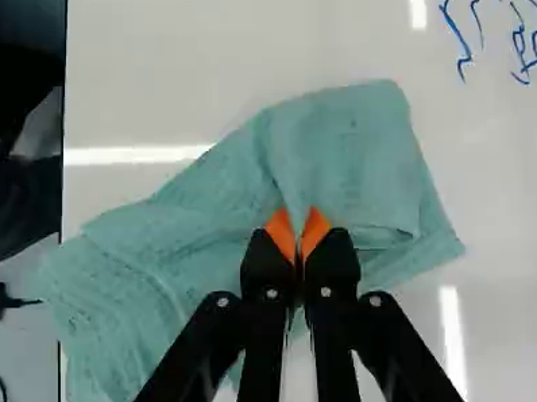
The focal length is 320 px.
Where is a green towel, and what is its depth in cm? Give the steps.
Position in the image: (335, 150)
Edges: (56, 326), (420, 155)
Span in pixels = √((420 − 56)² + (326 − 155)²) = 402 px
True span ≈ 24.5 cm
Depth = focal length × true span ÷ span in pixels = 320 × 24.5 ÷ 402 = 19.5 cm
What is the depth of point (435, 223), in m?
0.206
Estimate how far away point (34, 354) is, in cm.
91.9
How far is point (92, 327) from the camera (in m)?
0.188
